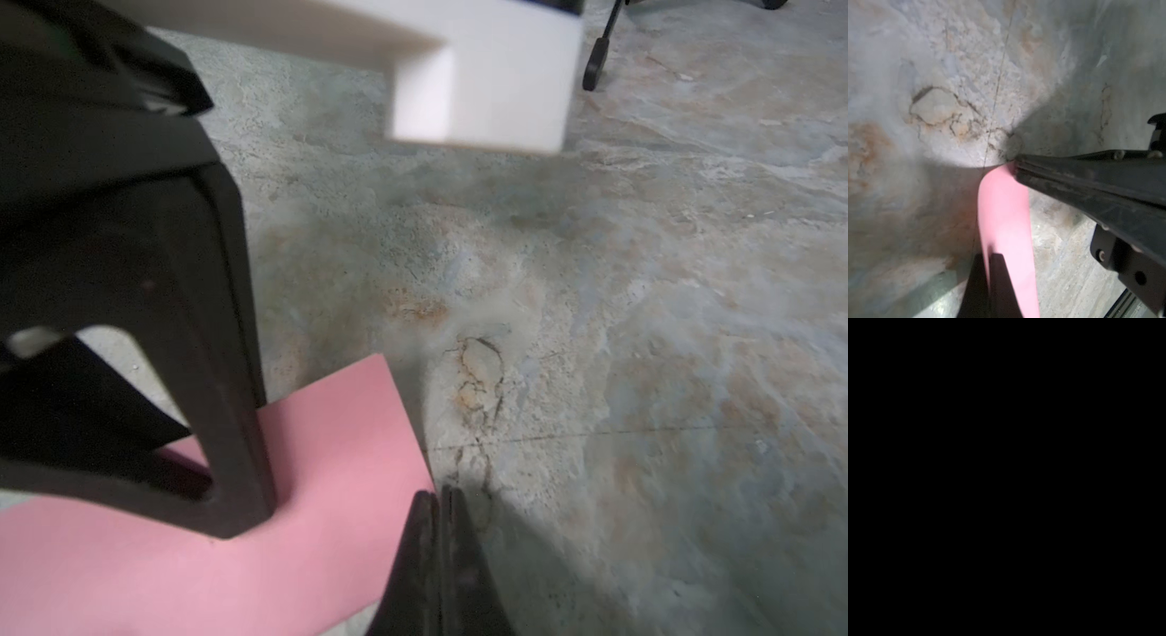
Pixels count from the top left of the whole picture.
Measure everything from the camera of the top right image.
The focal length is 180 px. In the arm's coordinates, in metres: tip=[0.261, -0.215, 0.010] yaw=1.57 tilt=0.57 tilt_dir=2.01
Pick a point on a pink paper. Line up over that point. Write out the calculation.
Pink paper: at (1004, 214)
Spot straight below the gripper: (984, 256)
Error right in the image ≈ 0.012 m
Error up in the image ≈ 0.021 m
Image right, in the arm's axes = (cos(yaw), sin(yaw)) = (cos(1.57), sin(1.57)) = (0.001, 1.000)
Image up, in the arm's axes = (-sin(yaw), cos(yaw)) = (-1.000, 0.001)
Move = error right · image right + error up · image up = 0.012 · (0.001, 1.000) + 0.021 · (-1.000, 0.001) = (-0.021, 0.012) m
Target = tip + move = (0.261, -0.215) + (-0.021, 0.012) = (0.240, -0.203) m
Distance to move = √((-0.021)² + 0.012²) = 0.024 m
Lined up before the move (within 0.02 m)? 0.024 ≥ 0.02, so no
